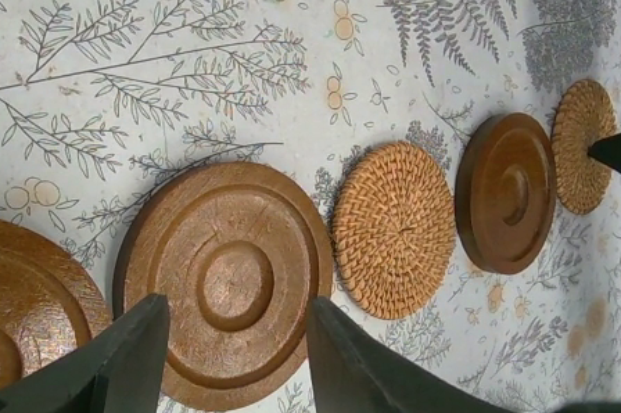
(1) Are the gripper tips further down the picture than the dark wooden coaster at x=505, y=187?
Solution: yes
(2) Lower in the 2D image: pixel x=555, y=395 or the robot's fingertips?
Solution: pixel x=555, y=395
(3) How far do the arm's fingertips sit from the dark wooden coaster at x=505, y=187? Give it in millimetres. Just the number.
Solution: 281
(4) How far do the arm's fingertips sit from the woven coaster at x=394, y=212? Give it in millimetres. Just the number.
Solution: 173
